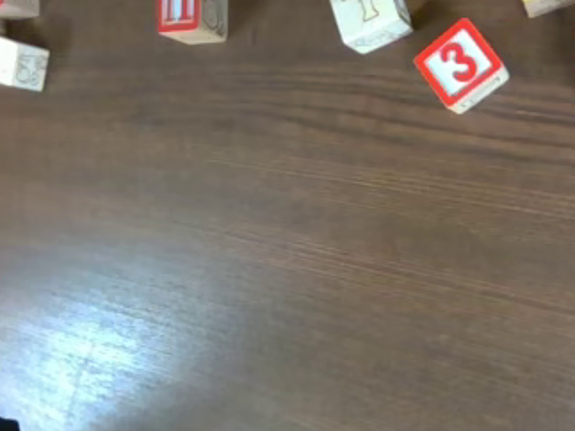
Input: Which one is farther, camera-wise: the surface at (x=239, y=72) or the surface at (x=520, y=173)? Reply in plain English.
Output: It's the surface at (x=239, y=72).
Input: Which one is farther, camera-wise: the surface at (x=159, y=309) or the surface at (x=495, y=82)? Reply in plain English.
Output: It's the surface at (x=159, y=309).
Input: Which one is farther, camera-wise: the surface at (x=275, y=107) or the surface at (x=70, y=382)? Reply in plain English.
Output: It's the surface at (x=70, y=382).
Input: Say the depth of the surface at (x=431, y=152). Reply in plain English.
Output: Looks like 302 mm.
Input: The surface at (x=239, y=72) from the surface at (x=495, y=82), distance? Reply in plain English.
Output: 151 mm
